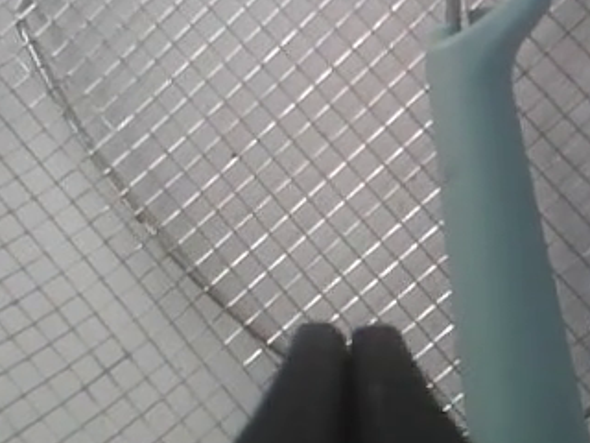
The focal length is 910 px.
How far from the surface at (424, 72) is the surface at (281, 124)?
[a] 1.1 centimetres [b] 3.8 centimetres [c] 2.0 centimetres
b
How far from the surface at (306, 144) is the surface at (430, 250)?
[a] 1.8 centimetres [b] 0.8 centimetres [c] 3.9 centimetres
c
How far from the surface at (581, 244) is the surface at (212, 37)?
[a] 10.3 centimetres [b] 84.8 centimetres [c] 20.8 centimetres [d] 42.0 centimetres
a
